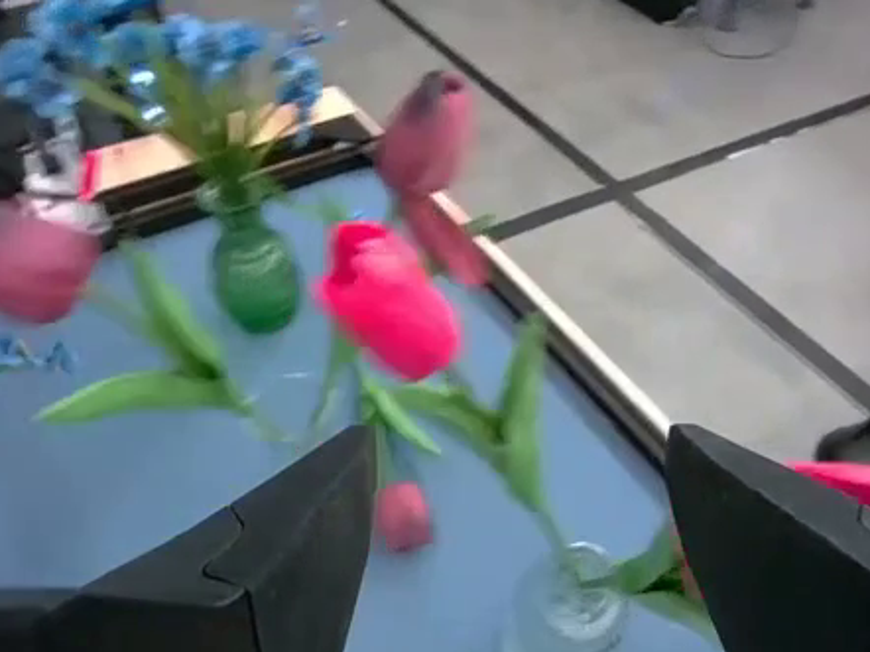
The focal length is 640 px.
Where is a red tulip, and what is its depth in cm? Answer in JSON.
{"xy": [386, 306], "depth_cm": 15.8}
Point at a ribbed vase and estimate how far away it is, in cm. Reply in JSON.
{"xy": [563, 621], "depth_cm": 31.7}
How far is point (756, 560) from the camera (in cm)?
8.0
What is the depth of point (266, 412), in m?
0.511
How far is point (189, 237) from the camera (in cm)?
64.2
